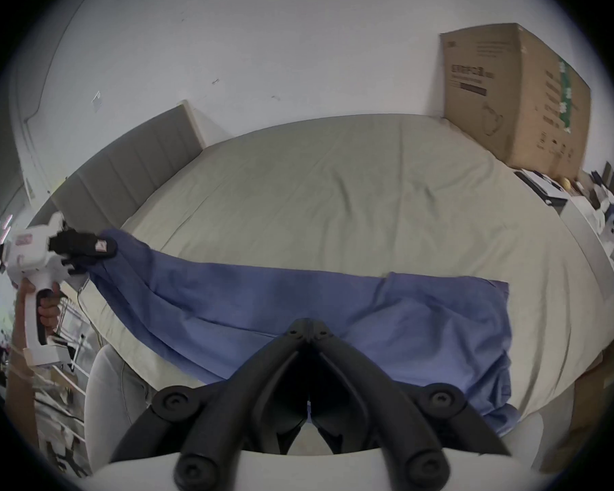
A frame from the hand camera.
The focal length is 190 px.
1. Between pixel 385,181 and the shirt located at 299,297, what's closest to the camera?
the shirt located at 299,297
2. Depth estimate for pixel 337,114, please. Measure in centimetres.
88.7 centimetres
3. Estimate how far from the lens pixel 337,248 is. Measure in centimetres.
27.9 centimetres
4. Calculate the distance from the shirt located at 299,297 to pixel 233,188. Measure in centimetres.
39.2 centimetres
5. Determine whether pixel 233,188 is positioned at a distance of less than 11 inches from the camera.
no
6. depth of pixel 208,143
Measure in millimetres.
1108 millimetres
